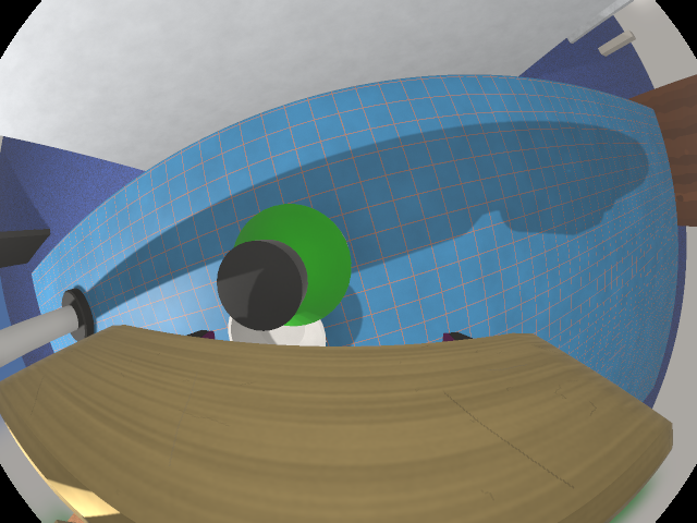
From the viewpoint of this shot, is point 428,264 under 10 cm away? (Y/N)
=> N
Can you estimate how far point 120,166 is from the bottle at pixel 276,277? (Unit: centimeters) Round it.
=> 150 cm
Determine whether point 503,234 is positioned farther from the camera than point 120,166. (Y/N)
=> N
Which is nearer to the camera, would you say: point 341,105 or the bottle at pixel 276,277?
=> The bottle at pixel 276,277
